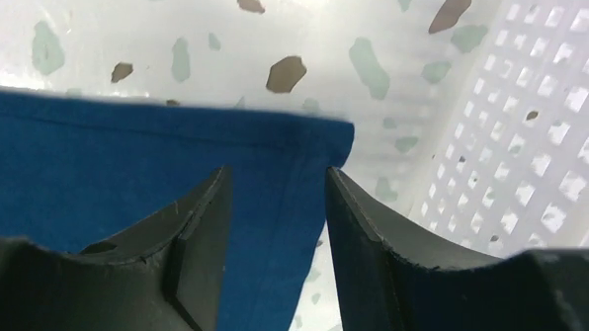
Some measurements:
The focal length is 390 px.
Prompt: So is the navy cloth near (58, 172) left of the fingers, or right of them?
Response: Left, judging by the image.

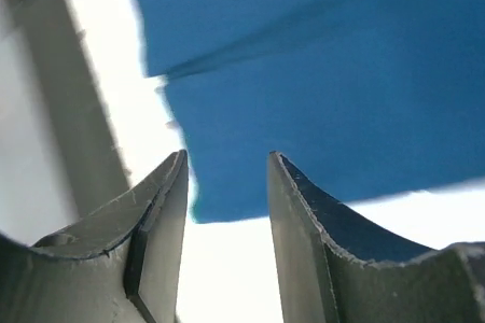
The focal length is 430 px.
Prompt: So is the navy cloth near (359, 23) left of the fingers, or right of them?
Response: Right, judging by the image.

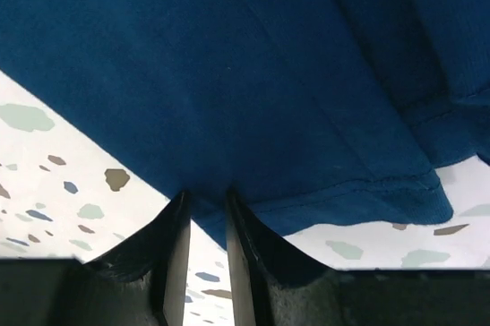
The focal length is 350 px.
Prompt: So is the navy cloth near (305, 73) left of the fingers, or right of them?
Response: Right, judging by the image.

